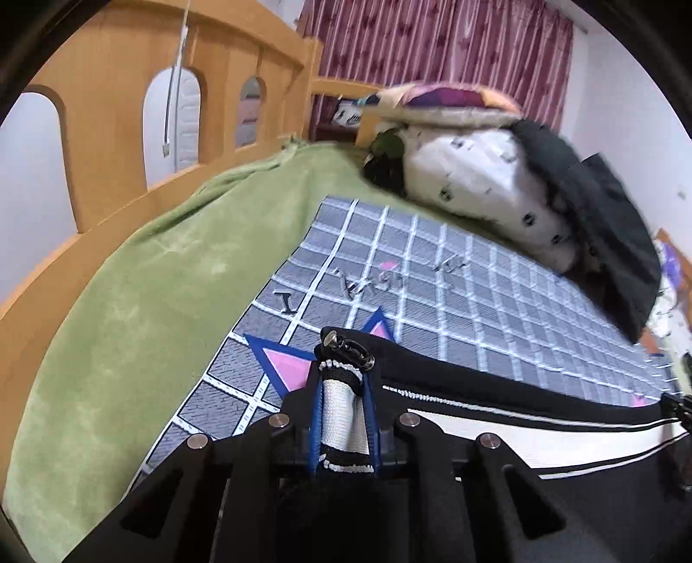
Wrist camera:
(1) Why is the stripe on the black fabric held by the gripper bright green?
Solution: The wide stripe on the black fabric is white, not bright green.
(2) depth from camera for pixel (x=339, y=148)
Answer in meters.
Solution: 0.713
(3) the depth at the white spotted pillow at (x=476, y=186) in meters?
Solution: 0.395
(4) I want to know how far the green sheet at (x=152, y=282) is from the camera. Answer in meters.
Solution: 0.207
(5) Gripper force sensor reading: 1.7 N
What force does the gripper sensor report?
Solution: The gripper force sensor reports 1.7 N.
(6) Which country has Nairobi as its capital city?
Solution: Nairobi is the capital city of Kenya.
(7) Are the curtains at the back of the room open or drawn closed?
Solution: Drawn closed.
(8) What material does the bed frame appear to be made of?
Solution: Light-coloured wood.
(9) If I'm looking through this camera, how far away is pixel (x=142, y=467) in meters?
Solution: 0.096
